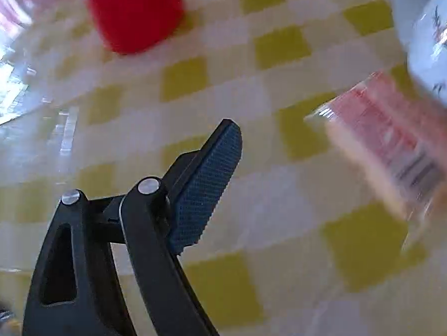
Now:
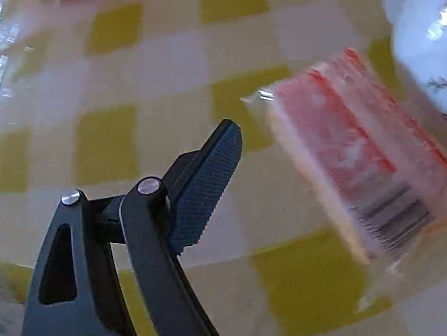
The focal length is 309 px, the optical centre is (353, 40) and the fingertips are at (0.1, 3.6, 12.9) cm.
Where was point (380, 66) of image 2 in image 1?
[401, 80]
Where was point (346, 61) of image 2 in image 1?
[378, 79]
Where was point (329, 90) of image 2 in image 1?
[367, 99]
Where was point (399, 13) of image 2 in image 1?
[409, 43]
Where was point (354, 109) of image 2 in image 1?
[386, 109]
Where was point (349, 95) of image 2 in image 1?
[381, 100]
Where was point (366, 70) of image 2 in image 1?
[391, 84]
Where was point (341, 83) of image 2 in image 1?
[375, 94]
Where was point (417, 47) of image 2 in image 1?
[424, 64]
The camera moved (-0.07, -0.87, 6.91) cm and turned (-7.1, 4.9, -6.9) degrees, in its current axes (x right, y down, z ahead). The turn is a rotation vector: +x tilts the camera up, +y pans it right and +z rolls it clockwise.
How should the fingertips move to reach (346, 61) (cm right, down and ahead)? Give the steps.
Same point in image 1: (378, 79)
Lens distortion: small
Without the rotation = (378, 79) rotated by (7.1, -4.9, 6.9) degrees = (349, 42)
Shift in y = 42 - 61 = -19 px
Pixels from centre = 42 - 40 = 2 px
Depth = (focal length × move down - pixels from centre × move ahead) / shift = (309 × (-0.87) - 2 × 6.91) / (-19) = (-268.83 - 13.82) / (-19) = -282.65 / (-19) = 14.9 cm
Right of the camera = (x - centre x) × depth / focal length = (346 - 353) × 14.9 / 309 = -0.3 cm
Down from the camera = (y - centre y) × depth / focal length = (61 - 40) × 14.9 / 309 = 1.0 cm
Offset = (right, down, depth) - fingertips = (-0.3, 1.0, 14.9) - (0.1, 3.6, 12.9) = (-0.4, -2.6, 2.0) cm
If I closed now, would that point be between the fingertips? no
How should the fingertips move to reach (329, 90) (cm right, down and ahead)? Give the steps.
Same point in image 1: (367, 99)
Lens distortion: small
Without the rotation = (367, 99) rotated by (7.1, -4.9, 6.9) degrees = (336, 60)
Shift in y = 60 - 90 = -30 px
Pixels from centre = 60 - 40 = 20 px
Depth = (focal length × move down - pixels from centre × move ahead) / shift = (309 × (-0.87) - 20 × 6.91) / (-30) = (-268.83 - 138.2) / (-30) = -407.03 / (-30) = 13.6 cm
Right of the camera = (x - centre x) × depth / focal length = (329 - 353) × 13.6 / 309 = -1.1 cm
Down from the camera = (y - centre y) × depth / focal length = (90 - 40) × 13.6 / 309 = 2.2 cm
Offset = (right, down, depth) - fingertips = (-1.1, 2.2, 13.6) - (0.1, 3.6, 12.9) = (-1.2, -1.4, 0.7) cm
If I closed now, would that point be between the fingertips? maybe
